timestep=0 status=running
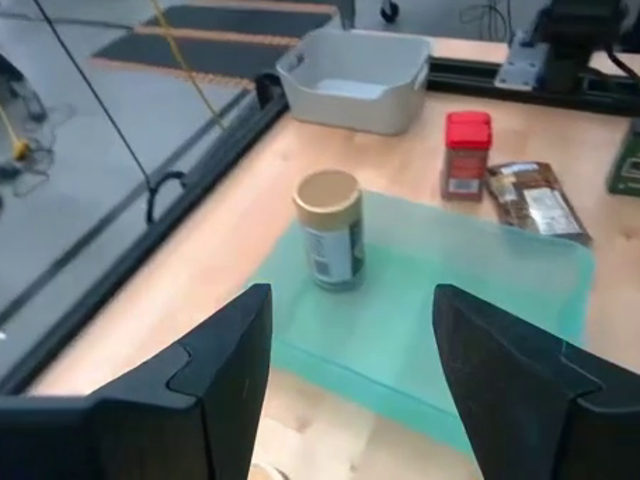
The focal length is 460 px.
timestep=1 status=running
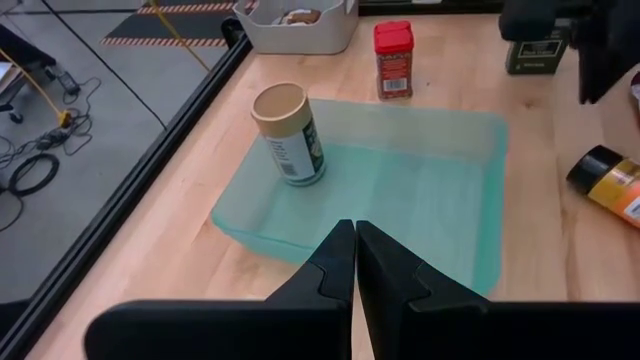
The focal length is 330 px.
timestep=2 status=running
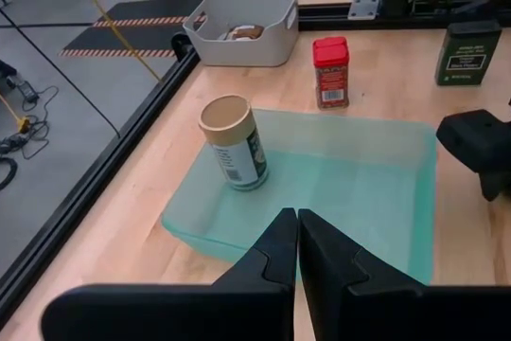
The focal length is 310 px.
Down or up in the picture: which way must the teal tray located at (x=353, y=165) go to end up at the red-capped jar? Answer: Up
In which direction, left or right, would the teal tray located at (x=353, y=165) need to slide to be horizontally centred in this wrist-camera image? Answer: Left
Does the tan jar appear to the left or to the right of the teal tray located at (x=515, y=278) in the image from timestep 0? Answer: Left
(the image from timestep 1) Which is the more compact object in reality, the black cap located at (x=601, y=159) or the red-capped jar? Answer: The black cap
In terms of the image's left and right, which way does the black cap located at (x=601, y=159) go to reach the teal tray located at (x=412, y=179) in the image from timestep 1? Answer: Left
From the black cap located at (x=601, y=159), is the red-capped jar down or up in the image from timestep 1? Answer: Up
